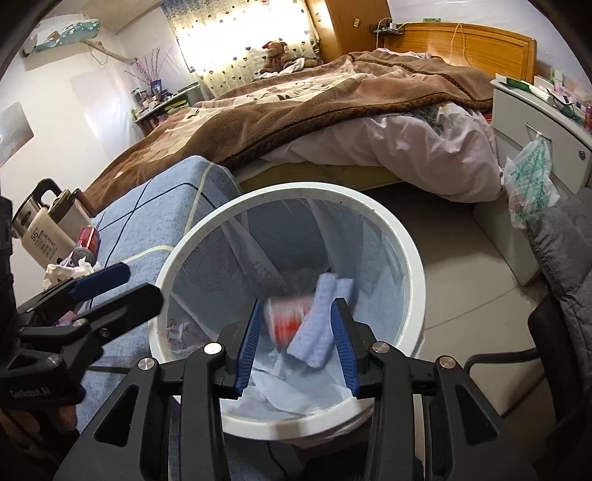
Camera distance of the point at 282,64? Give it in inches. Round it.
72 in
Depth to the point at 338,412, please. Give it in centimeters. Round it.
10 cm
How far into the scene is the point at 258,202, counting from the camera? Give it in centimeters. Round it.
26 cm
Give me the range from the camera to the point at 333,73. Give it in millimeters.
1246 mm
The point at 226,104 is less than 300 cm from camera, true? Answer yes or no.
yes
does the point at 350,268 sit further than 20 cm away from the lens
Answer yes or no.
yes
